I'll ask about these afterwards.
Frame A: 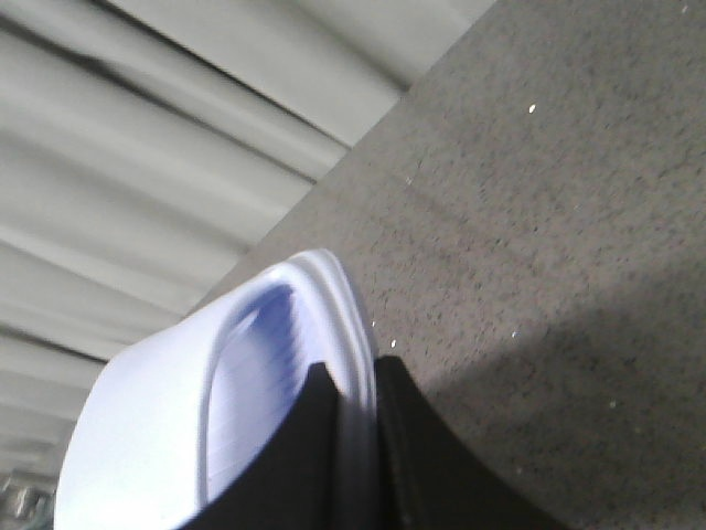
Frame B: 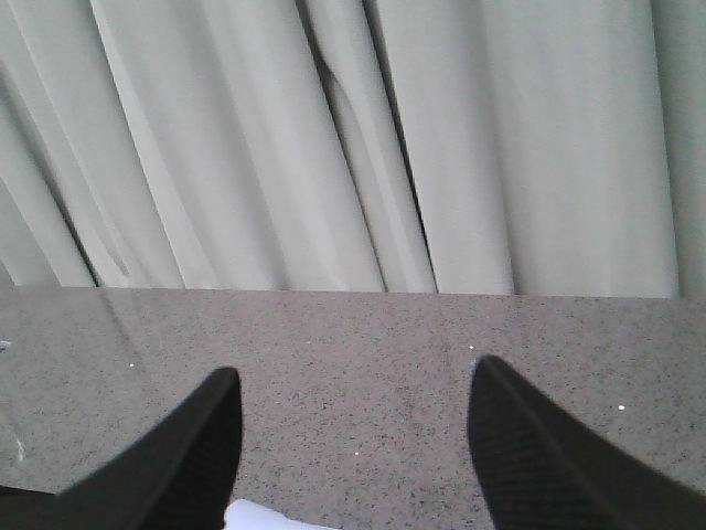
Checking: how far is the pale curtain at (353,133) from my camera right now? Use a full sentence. Relative to the camera, the pale curtain at (353,133) sits at a depth of 65.0 centimeters.
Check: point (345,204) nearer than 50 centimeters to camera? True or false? false
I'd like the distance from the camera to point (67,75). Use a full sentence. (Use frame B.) Point (67,75) lies at roughly 77.1 centimeters from the camera.
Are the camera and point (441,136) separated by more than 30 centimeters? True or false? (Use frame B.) true
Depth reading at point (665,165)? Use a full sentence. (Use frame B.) Point (665,165) is at a depth of 51.8 centimeters.
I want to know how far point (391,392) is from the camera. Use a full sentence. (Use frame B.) The z-distance from the camera to point (391,392) is 53.4 centimeters.
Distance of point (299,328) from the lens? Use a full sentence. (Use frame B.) Point (299,328) has a depth from the camera of 69.0 centimeters.
